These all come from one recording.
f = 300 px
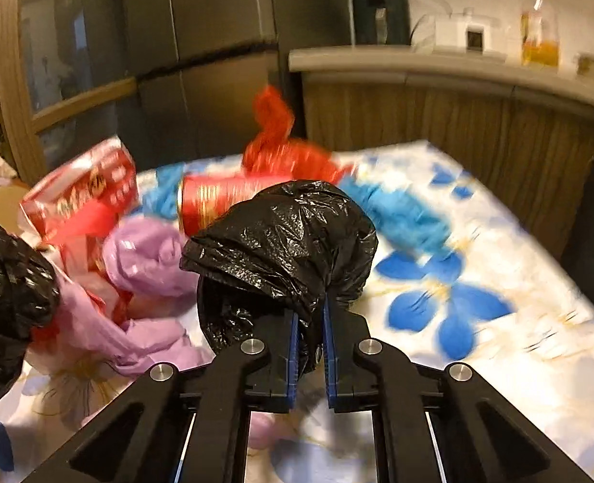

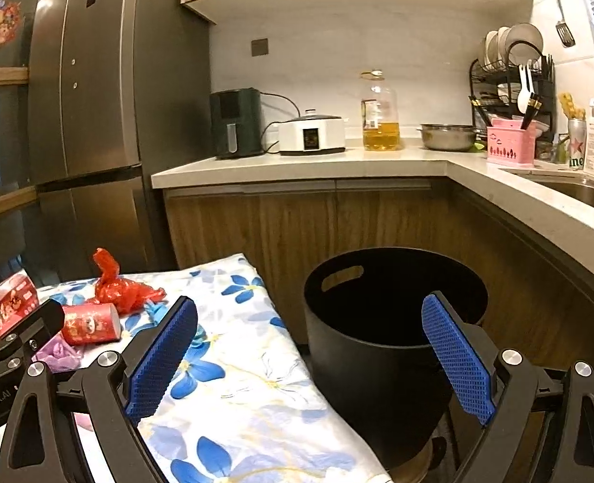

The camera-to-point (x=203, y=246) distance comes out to 101 centimeters.
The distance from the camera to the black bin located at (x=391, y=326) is 45 centimeters.
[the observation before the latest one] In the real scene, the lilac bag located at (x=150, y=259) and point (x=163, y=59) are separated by 101 centimeters, point to point.
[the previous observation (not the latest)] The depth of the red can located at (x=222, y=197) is 20 centimeters.
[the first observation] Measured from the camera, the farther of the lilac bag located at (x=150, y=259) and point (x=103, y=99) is point (x=103, y=99).
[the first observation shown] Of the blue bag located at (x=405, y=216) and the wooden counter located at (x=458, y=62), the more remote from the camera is the wooden counter.
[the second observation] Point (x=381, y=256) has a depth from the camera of 43 centimeters.
